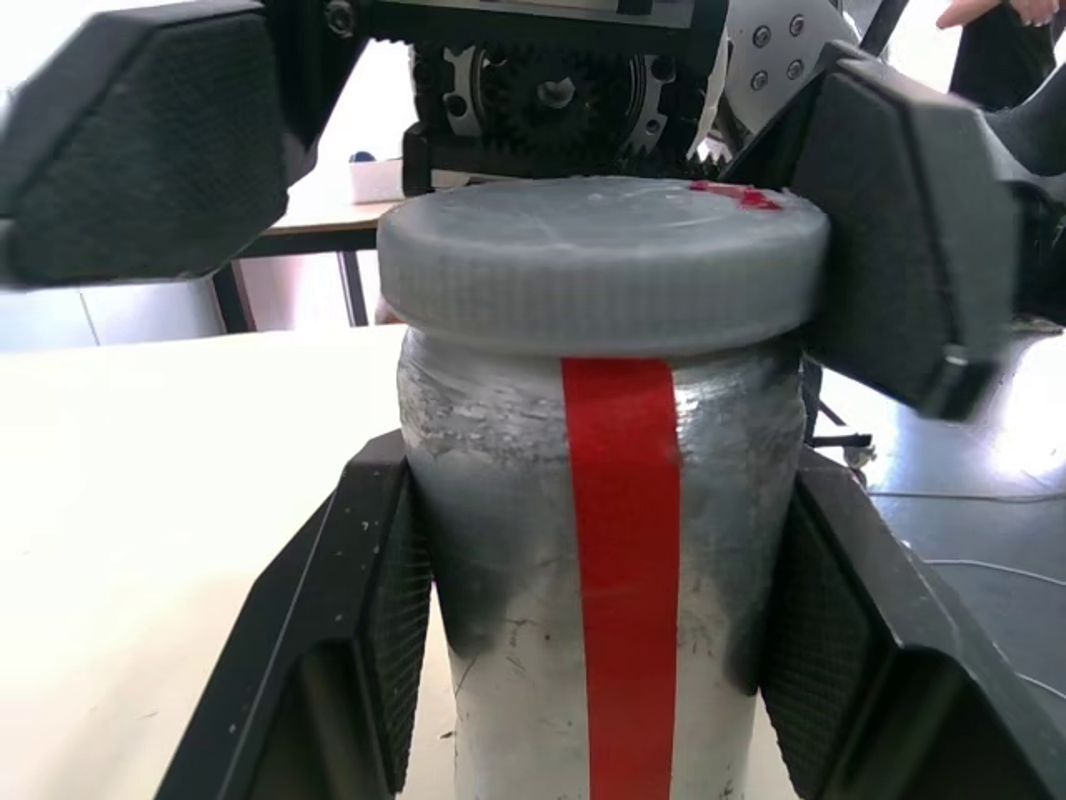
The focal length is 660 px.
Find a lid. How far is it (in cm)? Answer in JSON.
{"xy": [603, 257], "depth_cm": 5.6}
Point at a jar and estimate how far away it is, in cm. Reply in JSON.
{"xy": [608, 552], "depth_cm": 6.4}
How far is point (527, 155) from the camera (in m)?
0.120
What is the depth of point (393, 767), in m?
0.070
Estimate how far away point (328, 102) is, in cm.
10.0
